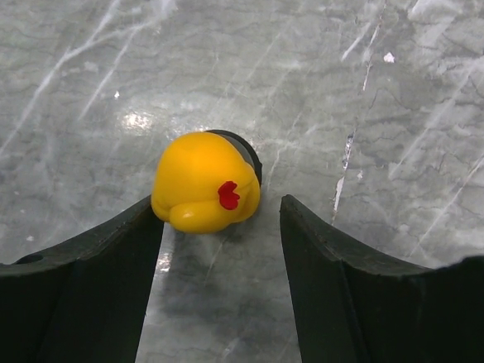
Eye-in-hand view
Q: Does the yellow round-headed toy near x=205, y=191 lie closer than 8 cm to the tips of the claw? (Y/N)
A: Y
